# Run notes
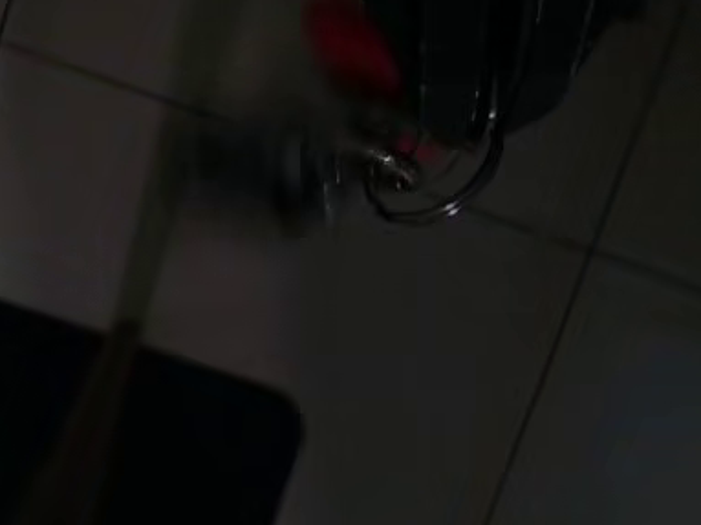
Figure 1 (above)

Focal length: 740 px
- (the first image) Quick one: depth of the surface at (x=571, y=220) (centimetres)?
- 68.8 cm.
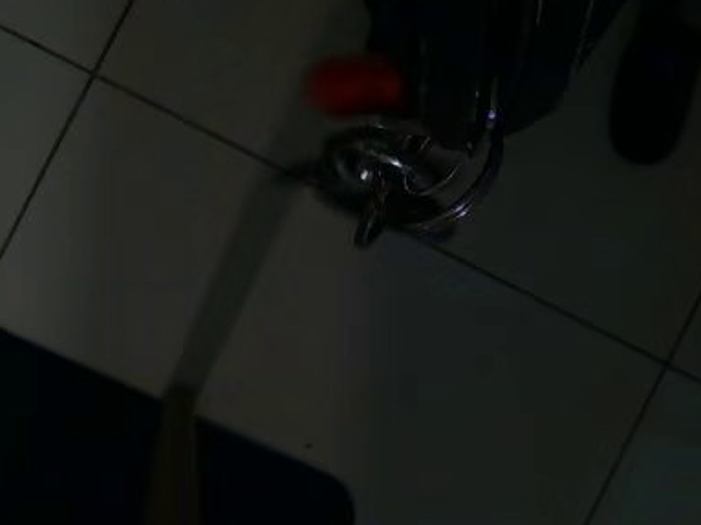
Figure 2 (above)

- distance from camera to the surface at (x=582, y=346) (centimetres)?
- 67.4 cm.
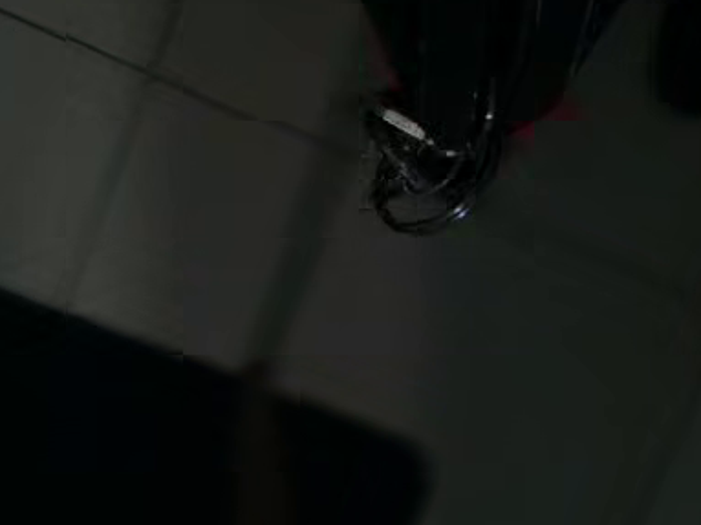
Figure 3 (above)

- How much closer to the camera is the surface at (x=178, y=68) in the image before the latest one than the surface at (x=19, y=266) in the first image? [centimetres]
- 10.1 cm.
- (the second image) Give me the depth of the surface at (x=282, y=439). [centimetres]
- 69.4 cm.
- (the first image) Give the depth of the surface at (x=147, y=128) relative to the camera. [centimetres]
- 73.4 cm.
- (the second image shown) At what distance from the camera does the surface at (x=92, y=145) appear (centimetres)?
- 68.2 cm.
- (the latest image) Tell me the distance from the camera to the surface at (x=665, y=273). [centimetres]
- 72.3 cm.
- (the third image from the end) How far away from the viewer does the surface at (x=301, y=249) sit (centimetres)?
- 72.9 cm.
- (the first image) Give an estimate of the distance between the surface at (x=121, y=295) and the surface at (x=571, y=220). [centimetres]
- 43.5 cm.
